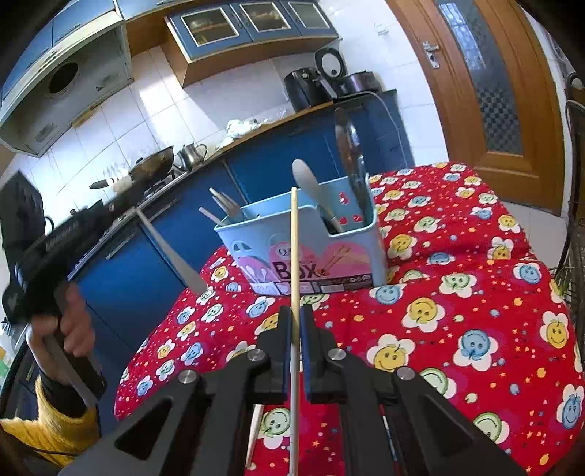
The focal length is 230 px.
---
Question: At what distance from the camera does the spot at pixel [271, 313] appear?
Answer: 0.266 m.

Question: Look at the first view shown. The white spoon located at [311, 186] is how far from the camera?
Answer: 0.238 m.

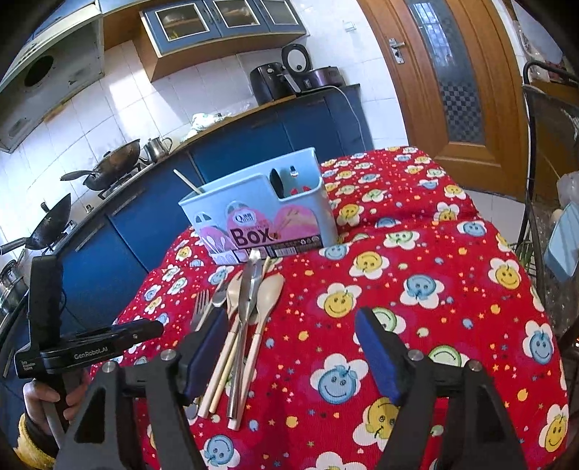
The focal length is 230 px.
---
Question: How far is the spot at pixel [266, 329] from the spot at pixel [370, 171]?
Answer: 0.340 m.

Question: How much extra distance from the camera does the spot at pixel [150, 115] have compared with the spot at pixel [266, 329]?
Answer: 0.786 m.

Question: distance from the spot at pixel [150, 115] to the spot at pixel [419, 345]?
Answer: 1.455 m.

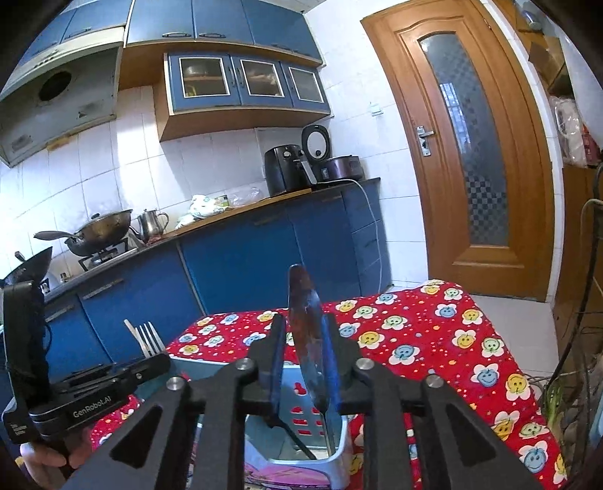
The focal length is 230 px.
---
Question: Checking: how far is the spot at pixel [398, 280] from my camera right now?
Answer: 1.567 m.

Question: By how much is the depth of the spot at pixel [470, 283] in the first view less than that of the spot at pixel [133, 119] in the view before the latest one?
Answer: 0.755 m.

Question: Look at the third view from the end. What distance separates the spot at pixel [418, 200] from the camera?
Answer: 0.316 m.

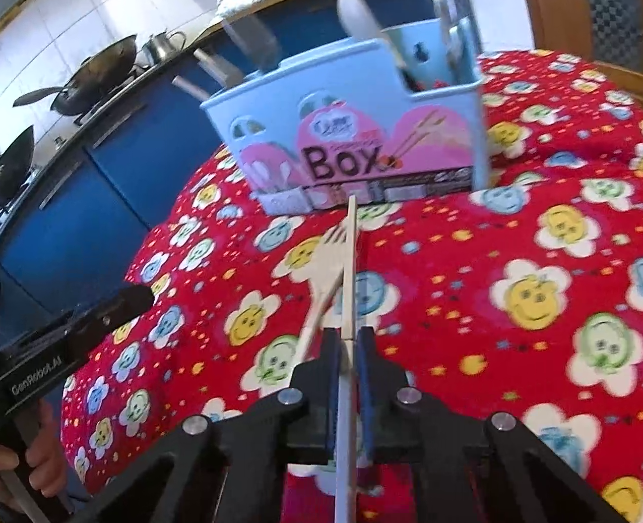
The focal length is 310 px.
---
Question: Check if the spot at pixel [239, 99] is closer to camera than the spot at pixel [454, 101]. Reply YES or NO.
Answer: NO.

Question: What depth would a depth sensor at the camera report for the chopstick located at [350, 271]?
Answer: 0.157 m.

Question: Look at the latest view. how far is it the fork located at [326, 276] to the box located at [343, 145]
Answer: 0.082 m.

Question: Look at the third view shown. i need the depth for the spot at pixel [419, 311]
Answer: 0.327 m.

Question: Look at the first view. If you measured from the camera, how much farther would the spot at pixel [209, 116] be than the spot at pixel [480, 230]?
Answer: 0.862 m.

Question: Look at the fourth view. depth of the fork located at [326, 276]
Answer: 0.177 m.

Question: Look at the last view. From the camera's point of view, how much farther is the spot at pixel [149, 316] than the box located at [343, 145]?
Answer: 0.058 m.

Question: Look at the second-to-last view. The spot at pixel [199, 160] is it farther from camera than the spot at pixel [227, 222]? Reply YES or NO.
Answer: YES.

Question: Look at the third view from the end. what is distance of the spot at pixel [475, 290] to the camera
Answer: 0.133 m.

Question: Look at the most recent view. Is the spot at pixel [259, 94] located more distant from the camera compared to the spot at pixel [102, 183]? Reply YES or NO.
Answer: NO.

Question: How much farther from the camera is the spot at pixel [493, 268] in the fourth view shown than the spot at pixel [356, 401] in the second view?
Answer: 0.027 m.

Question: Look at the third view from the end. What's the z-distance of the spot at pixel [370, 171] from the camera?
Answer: 0.396 m.

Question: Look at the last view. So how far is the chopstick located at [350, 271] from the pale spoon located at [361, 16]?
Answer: 0.165 m.

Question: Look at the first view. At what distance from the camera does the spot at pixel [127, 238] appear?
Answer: 0.616 m.

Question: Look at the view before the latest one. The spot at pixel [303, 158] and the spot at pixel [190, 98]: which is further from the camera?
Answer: The spot at pixel [303, 158].

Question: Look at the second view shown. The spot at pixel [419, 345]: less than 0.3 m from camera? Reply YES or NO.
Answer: YES.

